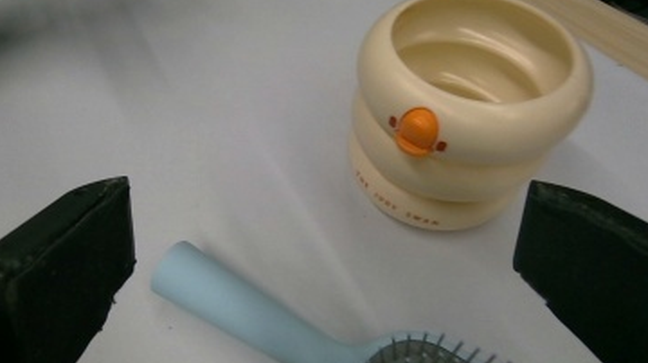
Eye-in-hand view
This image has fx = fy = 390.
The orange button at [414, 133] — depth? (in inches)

6.4 in.

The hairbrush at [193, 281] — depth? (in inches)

7.9 in.

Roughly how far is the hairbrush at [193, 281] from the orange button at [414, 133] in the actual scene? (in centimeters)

13.1 cm.

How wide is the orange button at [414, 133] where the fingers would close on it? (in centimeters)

1.5 cm.

